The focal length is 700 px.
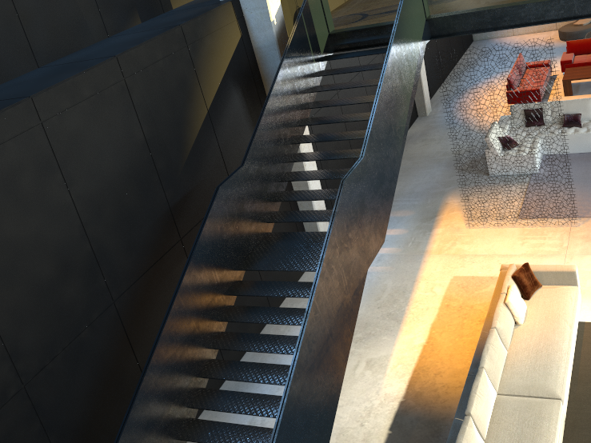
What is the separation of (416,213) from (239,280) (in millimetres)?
5233

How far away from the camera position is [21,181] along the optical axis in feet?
24.2

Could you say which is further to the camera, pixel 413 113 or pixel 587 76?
pixel 413 113

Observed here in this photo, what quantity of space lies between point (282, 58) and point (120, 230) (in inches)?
141

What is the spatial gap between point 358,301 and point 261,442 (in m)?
1.82

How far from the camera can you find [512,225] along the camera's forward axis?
39.6ft

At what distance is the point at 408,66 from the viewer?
9956 mm

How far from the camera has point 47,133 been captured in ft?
25.1

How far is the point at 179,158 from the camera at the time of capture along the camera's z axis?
376 inches

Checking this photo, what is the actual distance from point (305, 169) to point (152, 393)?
5.20 meters

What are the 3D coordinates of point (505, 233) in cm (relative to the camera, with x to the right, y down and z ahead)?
(358, 20, 1192)

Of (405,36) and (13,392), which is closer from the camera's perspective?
(13,392)

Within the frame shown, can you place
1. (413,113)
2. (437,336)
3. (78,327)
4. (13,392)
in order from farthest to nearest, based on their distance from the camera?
1. (413,113)
2. (437,336)
3. (78,327)
4. (13,392)

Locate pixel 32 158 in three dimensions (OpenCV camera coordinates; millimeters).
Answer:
(-2736, -667, 7475)

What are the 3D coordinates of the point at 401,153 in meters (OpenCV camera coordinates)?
(1.47, -0.94, 9.62)

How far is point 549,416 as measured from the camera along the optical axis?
25.3ft

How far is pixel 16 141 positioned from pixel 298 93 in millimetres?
4568

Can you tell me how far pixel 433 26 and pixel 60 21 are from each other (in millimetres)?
5575

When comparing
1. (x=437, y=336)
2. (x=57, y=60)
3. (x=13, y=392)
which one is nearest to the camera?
(x=13, y=392)

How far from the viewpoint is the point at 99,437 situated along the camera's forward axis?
8379 mm

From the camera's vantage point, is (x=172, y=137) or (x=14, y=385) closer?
(x=14, y=385)

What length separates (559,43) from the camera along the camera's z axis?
20610mm

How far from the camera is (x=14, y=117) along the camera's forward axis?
7272 mm
